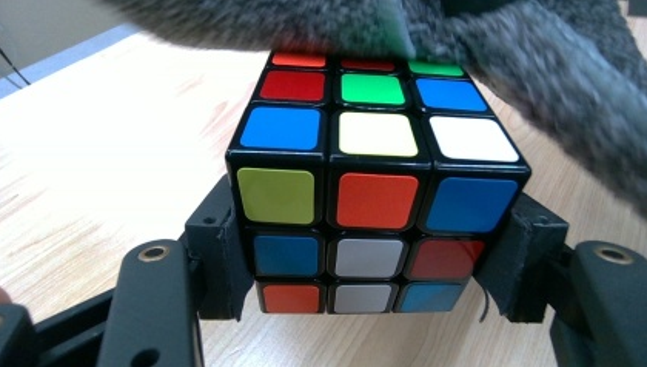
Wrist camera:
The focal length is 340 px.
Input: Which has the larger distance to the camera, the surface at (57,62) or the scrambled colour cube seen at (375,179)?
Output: surface at (57,62)
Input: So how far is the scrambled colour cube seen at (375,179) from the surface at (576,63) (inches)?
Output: 2.4
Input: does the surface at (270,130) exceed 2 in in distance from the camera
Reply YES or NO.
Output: YES.
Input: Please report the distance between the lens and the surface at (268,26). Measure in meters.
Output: 0.102
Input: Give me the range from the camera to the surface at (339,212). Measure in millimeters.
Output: 76
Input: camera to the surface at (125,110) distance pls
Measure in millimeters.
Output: 319
